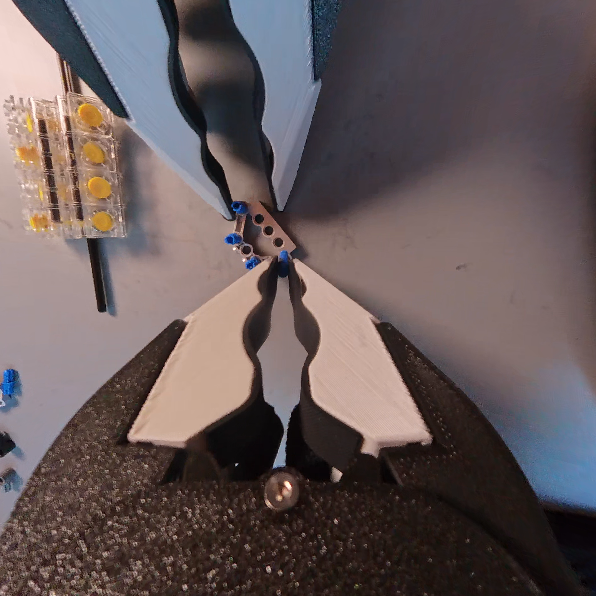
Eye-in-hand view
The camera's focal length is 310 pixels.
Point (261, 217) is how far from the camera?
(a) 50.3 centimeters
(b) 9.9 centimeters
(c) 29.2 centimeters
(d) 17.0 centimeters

d

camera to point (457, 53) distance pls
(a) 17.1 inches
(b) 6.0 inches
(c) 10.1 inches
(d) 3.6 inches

b

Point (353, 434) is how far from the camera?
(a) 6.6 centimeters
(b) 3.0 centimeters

a

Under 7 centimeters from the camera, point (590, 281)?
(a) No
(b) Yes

a

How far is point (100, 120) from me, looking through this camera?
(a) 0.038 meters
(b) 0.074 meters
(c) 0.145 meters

c

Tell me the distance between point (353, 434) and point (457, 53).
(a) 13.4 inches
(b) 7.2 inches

b

